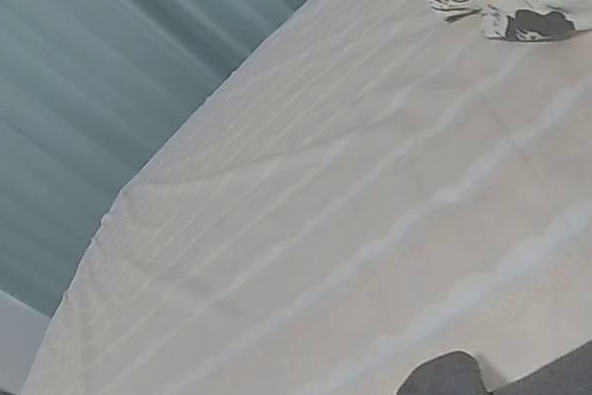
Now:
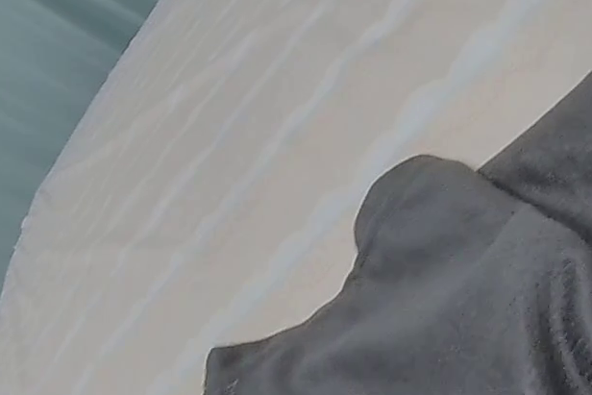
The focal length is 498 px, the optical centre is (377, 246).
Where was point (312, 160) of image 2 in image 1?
[377, 300]
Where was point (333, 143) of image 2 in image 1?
[396, 293]
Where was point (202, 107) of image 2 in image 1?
[292, 192]
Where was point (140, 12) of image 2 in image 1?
[244, 44]
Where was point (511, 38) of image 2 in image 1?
[548, 260]
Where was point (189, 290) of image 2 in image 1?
[258, 371]
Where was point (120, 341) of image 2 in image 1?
[189, 388]
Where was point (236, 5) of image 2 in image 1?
[336, 94]
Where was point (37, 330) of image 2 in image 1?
[107, 338]
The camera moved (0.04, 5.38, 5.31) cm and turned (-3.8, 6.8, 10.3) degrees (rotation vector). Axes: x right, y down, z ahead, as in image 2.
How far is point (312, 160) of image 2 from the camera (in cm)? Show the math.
In image 1: (377, 300)
Lens distortion: small
With the camera's turn undone = (377, 300) rotated by (3.8, -6.8, -10.3) degrees = (325, 272)
Parallax in y = 272 - 160 = 112 px
Pixels from centre = 272 - 246 = 26 px
Depth = (focal length · move down - pixels from centre · move ahead) / parallax = (498 · 5.38 - 26 · 5.31) / 112 = (2679.24 - 138.06) / 112 = 2541.18 / 112 = 22.7 cm
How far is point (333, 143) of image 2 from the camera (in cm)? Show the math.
In image 1: (396, 293)
Lens distortion: small
With the camera's turn undone = (396, 293) rotated by (3.8, -6.8, -10.3) degrees = (342, 261)
Parallax in y = 261 - 143 = 118 px
Pixels from centre = 261 - 246 = 15 px
Depth = (focal length · move down - pixels from centre · move ahead) / parallax = (498 · 5.38 - 15 · 5.31) / 118 = (2679.24 - 79.65) / 118 = 2599.59 / 118 = 22.0 cm
